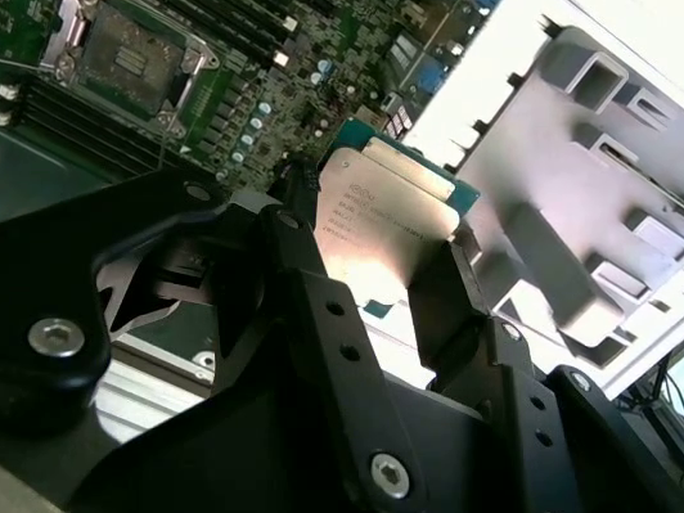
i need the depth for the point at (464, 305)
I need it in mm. Maybe 133 millimetres.
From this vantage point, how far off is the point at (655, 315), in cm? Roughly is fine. About 47 centimetres from the camera.
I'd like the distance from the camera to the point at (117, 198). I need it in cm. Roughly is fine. About 9 centimetres.
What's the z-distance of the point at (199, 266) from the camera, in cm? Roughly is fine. The camera is 11 centimetres from the point at (199, 266).
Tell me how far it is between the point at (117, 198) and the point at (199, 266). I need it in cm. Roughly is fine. Just about 2 centimetres.
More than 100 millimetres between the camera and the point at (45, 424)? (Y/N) N
